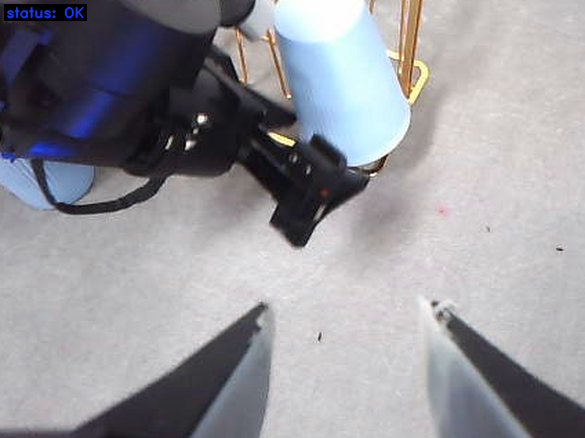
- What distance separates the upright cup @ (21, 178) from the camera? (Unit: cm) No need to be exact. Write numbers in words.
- forty-three centimetres
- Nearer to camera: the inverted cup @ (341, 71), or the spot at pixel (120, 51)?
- the spot at pixel (120, 51)
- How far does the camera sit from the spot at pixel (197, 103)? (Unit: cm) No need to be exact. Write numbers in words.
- twenty-nine centimetres
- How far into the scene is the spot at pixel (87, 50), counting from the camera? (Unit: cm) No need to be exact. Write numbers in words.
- twenty-four centimetres
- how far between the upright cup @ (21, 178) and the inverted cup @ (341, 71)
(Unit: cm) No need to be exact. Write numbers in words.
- twenty-two centimetres
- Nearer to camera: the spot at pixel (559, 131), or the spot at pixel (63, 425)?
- the spot at pixel (63, 425)
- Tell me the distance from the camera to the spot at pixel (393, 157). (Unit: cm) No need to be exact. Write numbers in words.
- forty-eight centimetres
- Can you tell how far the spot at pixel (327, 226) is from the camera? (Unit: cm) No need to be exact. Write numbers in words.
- forty-six centimetres
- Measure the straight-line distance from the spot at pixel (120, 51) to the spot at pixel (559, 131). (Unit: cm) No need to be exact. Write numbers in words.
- thirty-seven centimetres
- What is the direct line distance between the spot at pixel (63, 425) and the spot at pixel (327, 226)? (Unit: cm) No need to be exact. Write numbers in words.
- twenty-one centimetres
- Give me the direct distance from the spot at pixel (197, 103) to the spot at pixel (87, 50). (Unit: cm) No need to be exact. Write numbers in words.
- six centimetres
